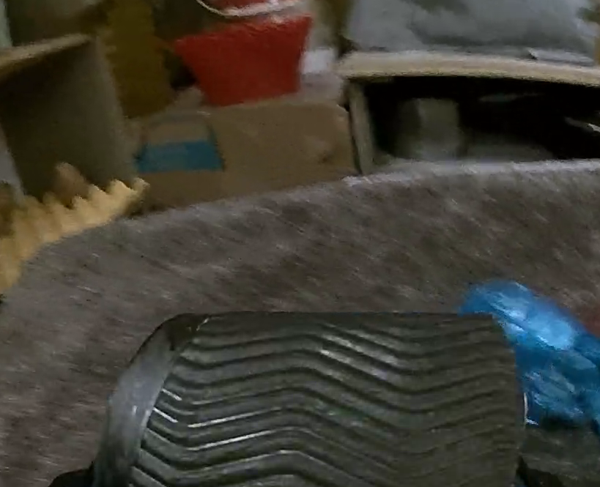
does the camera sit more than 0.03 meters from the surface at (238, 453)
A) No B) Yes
B)

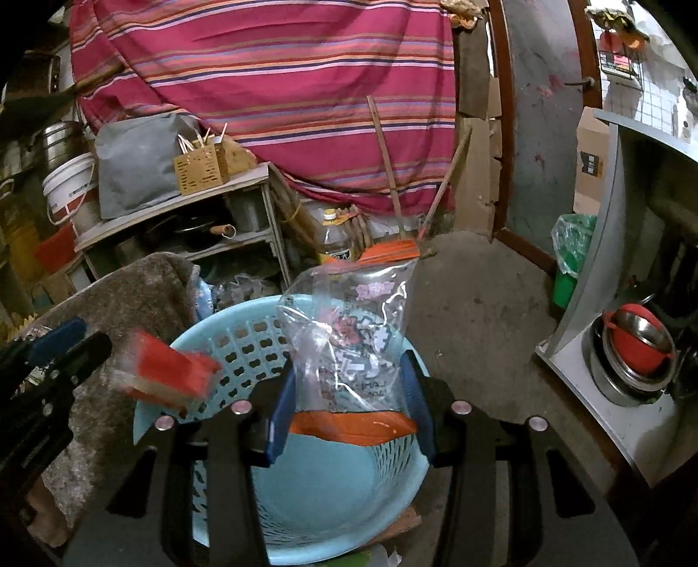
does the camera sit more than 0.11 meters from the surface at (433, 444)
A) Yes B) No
B)

